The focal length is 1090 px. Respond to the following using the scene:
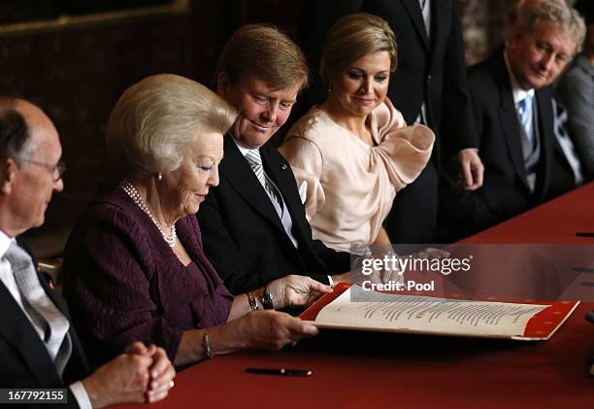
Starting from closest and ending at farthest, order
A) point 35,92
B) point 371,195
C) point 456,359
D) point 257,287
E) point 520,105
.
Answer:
1. point 456,359
2. point 257,287
3. point 371,195
4. point 520,105
5. point 35,92

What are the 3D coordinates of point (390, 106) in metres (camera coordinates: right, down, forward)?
(0.36, -0.37, 4.15)

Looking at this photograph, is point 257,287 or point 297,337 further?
point 257,287

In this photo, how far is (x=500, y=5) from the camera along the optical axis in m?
8.10

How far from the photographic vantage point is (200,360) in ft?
7.95

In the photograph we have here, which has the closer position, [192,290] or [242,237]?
[192,290]

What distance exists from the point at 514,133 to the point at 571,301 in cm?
255

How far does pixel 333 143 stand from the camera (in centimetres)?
376

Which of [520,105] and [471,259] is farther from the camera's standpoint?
[520,105]

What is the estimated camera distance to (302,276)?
2893mm

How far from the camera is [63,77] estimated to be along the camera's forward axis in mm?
7066

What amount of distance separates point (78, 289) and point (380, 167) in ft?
5.76

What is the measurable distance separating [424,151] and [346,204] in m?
0.45

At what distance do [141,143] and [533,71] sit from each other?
310 cm

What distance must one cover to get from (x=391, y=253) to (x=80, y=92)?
13.5ft

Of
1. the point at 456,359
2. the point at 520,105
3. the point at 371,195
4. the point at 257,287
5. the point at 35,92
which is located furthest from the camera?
the point at 35,92

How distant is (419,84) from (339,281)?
1713 mm

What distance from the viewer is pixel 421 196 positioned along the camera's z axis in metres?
4.55

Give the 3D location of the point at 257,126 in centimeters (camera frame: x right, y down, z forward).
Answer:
(-11, -22, 314)

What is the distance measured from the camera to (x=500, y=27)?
319 inches

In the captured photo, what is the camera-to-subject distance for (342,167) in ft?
12.4

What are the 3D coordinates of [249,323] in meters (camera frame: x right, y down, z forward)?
(-0.10, 0.26, 2.38)

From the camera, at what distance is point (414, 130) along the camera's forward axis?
13.5 feet
